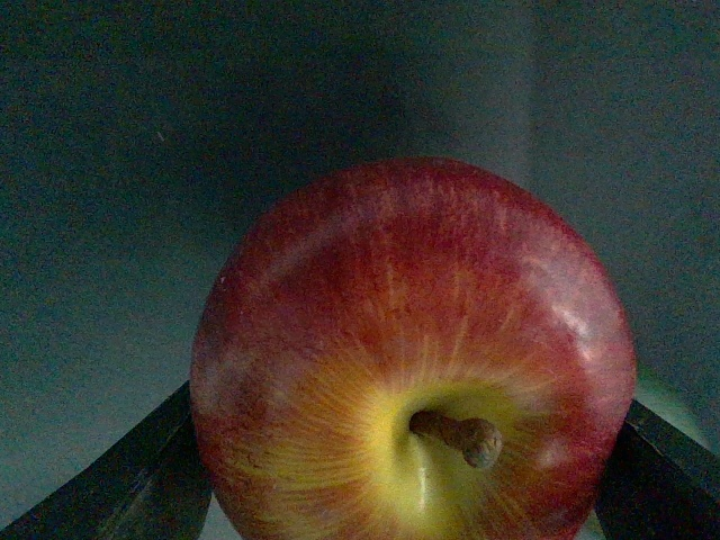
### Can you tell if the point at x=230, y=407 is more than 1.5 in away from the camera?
Yes

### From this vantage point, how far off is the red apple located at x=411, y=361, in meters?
0.063

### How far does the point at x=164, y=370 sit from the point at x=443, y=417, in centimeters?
13.4

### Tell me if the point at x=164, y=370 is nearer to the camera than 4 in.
No

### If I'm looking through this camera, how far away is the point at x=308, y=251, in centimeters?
6.3

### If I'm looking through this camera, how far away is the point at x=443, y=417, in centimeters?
6.8

